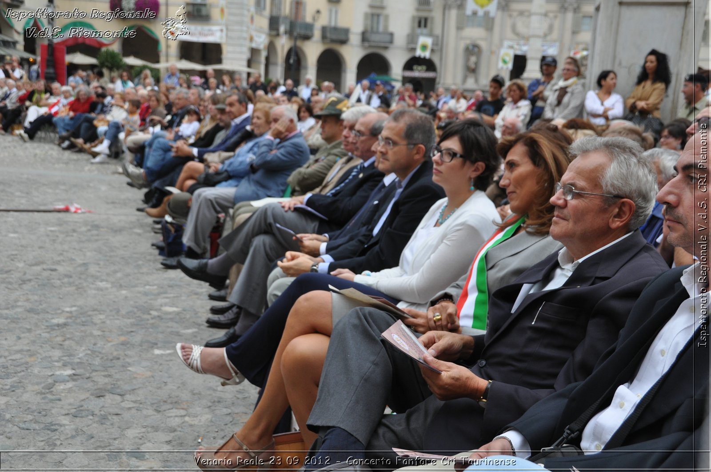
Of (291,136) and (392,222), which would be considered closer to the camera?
(392,222)

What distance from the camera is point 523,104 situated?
871cm

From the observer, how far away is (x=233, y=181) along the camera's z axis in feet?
22.9

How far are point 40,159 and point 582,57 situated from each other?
1275cm

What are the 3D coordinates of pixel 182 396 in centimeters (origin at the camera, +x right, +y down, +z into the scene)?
(-91, 84, 364)

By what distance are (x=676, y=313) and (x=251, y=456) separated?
1.72 meters

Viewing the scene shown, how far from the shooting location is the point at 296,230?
5000mm

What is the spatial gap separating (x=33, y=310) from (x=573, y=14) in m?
51.8

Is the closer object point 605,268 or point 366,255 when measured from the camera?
point 605,268

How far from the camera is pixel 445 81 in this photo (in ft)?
178

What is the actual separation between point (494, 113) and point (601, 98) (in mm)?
2829

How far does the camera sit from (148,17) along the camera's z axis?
5.65 meters

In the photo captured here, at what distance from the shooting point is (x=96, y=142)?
15.5 meters

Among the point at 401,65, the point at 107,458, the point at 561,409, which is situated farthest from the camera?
the point at 401,65

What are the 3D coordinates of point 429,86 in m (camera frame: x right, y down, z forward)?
(6.33, -12.73, 59.00)

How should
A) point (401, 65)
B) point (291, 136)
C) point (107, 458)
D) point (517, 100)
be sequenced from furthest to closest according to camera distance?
point (401, 65), point (517, 100), point (291, 136), point (107, 458)

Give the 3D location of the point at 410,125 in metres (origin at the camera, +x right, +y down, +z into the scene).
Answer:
(0.32, -0.65, 4.09)

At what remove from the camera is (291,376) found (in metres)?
2.70

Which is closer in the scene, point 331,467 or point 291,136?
point 331,467

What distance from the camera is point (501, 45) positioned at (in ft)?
167

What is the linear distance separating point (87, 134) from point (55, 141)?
2.27 meters

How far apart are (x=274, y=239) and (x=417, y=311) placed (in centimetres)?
187

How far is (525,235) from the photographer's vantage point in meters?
2.88
